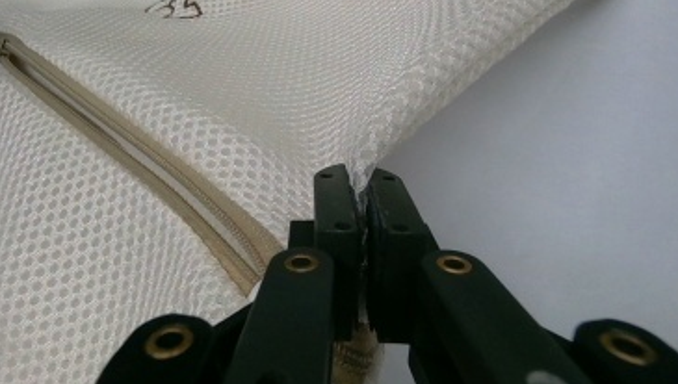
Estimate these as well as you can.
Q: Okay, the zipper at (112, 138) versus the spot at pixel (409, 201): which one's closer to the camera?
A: spot at pixel (409, 201)
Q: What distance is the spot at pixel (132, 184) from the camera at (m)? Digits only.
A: 0.112
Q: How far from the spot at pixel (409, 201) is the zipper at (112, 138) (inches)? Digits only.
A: 3.8
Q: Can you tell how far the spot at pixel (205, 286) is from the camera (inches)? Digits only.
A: 3.6
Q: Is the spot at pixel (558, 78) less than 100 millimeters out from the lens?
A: No
